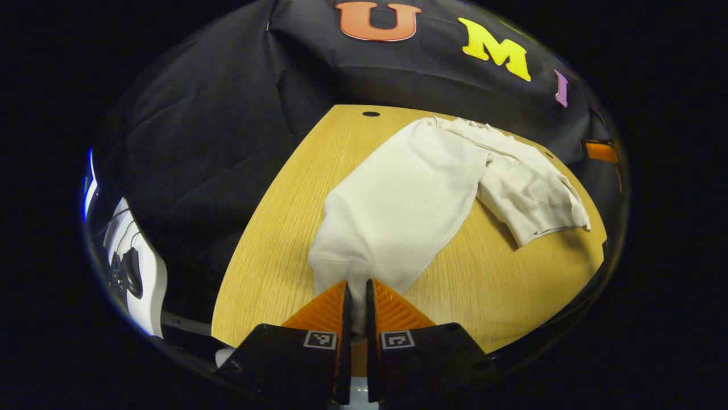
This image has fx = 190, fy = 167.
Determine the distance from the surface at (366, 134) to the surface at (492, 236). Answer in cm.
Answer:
approx 29.2cm
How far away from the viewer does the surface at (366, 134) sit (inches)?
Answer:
12.9in.
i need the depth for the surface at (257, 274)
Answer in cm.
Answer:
Roughly 13.6cm from the viewpoint.
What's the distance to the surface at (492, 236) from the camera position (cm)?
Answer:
Close to 16.4cm.
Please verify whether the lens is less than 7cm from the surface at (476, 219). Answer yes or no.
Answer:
No.
